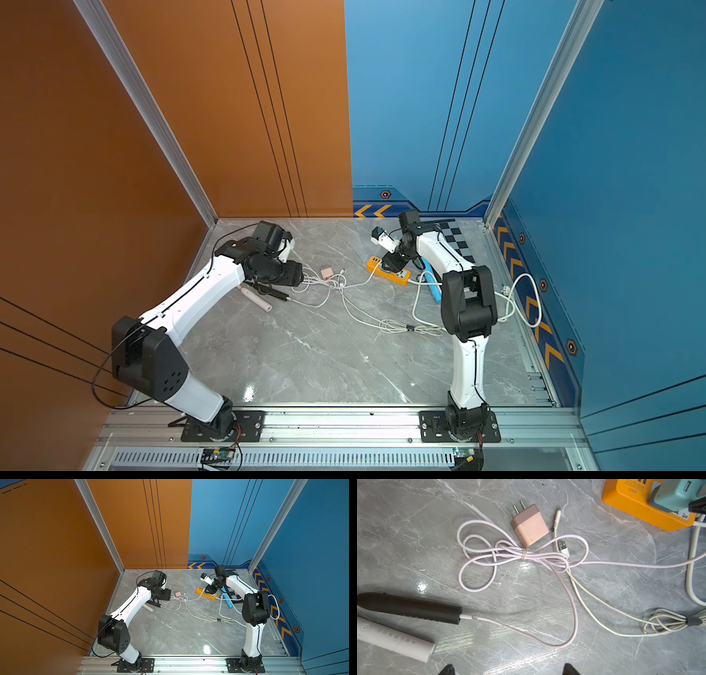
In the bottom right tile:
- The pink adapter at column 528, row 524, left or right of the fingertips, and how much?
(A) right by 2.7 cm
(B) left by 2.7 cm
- A
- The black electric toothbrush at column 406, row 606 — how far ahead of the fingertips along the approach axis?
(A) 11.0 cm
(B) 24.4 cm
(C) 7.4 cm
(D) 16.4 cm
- A
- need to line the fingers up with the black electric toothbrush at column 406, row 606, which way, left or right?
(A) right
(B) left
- B
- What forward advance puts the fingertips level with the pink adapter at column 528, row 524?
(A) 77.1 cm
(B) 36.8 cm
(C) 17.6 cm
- C
